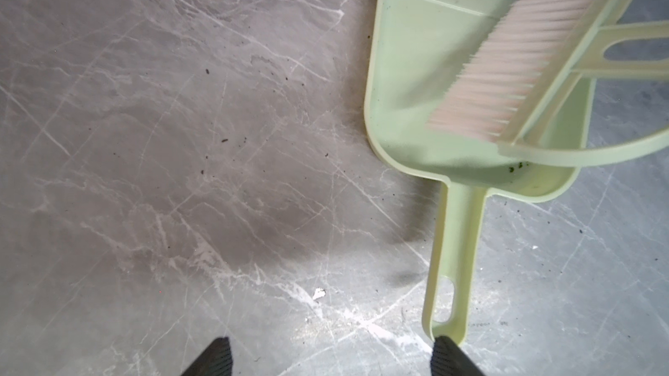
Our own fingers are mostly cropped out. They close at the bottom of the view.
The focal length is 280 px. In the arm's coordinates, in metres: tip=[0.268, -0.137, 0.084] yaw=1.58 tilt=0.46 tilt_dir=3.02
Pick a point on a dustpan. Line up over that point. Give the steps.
Dustpan: pixel (439, 14)
Going straight down, the gripper lands at: (322, 282)
Offset right in the image ~ 0.069 m
Offset up in the image ~ 0.147 m
Image right, in the arm's axes = (cos(yaw), sin(yaw)) = (cos(1.58), sin(1.58)) = (-0.009, 1.000)
Image up, in the arm's axes = (-sin(yaw), cos(yaw)) = (-1.000, -0.009)
Move = offset right * image right + offset up * image up = 0.069 * (-0.009, 1.000) + 0.147 * (-1.000, -0.009) = (-0.148, 0.068) m
Target = tip + move = (0.268, -0.137) + (-0.148, 0.068) = (0.120, -0.069) m
Distance to move = sqrt((-0.148)**2 + 0.068**2) = 0.163 m
Lined up already (within 0.02 m)? 0.163 >= 0.02, so no
